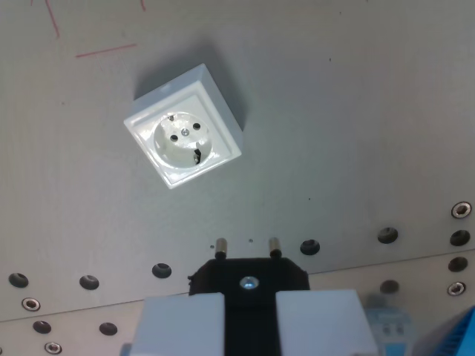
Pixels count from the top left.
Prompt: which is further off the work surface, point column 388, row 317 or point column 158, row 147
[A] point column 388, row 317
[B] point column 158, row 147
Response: [B] point column 158, row 147

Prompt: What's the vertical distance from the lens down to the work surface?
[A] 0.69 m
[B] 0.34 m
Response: [B] 0.34 m

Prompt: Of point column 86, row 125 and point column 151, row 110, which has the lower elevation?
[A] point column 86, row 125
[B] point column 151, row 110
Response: [A] point column 86, row 125

